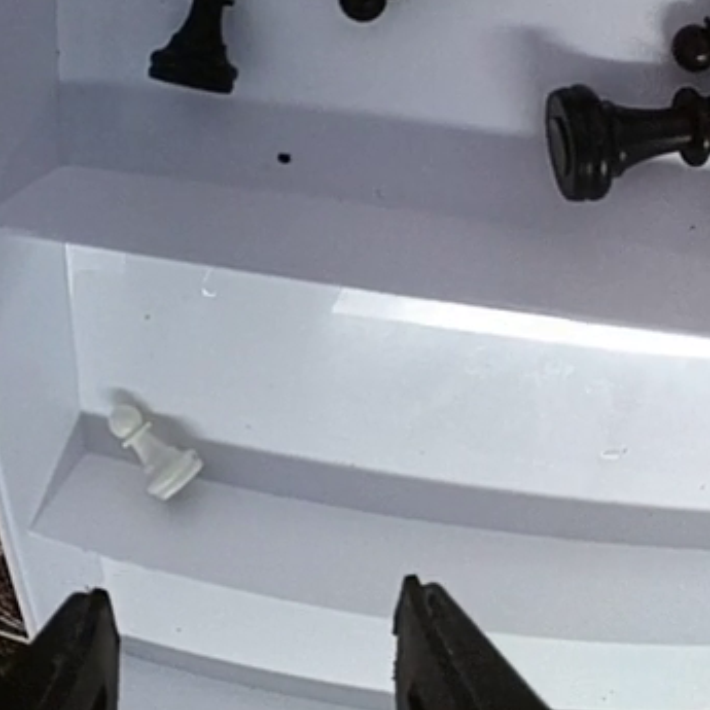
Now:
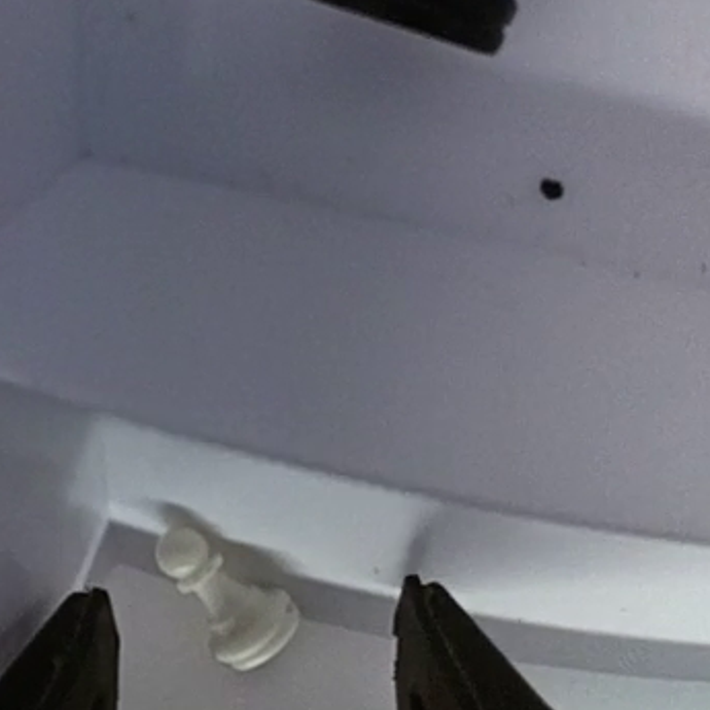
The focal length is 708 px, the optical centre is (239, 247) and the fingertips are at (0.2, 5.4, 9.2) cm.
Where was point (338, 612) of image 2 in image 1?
[232, 471]
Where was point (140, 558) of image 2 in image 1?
[101, 439]
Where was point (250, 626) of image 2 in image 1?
[167, 467]
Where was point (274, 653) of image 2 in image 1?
[183, 485]
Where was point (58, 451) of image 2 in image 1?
[51, 362]
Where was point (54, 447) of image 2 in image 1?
[49, 359]
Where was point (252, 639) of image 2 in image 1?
[168, 474]
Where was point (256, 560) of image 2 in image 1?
[171, 426]
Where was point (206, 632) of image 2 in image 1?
[144, 485]
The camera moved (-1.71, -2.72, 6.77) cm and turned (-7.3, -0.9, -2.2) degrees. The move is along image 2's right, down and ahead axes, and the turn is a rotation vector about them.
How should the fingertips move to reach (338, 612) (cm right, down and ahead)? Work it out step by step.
Same point in image 1: (232, 471)
Lens distortion: too large to triangulate
Depth ~ 10.3 cm
Right of the camera ~ 1.6 cm
Down from the camera ~ 5.9 cm
From the fingertips = (right, down, depth) - fingertips = (1.6, 5.9, 10.3) - (0.2, 5.4, 9.2) = (1.4, 0.5, 1.1) cm
If I closed now, would that point be between the fingertips? maybe
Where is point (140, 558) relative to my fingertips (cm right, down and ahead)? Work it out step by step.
Same point in image 1: (101, 439)
Lens distortion: noticeable, but triangulation still works here
With the camera's turn undone = (101, 439) rotated by (7.3, 0.9, 2.2) degrees = (110, 339)
Disparity in y = 339 - 558 = -219 px
Pixels from centre = 339 - 247 = 92 px
Depth = (focal length * move down - pixels from centre * move ahead) / disparity = (708 * (-2.72) - 92 * 6.77) / (-219) = (-1925.76 - 622.84) / (-219) = -2548.6 / (-219) = 11.6 cm
Right of the camera ~ -1.7 cm
Down from the camera ~ 5.5 cm
From the fingertips = (right, down, depth) - fingertips = (-1.7, 5.5, 11.6) - (0.2, 5.4, 9.2) = (-1.9, 0.1, 2.4) cm
If I closed now, would that point be between the fingertips? no
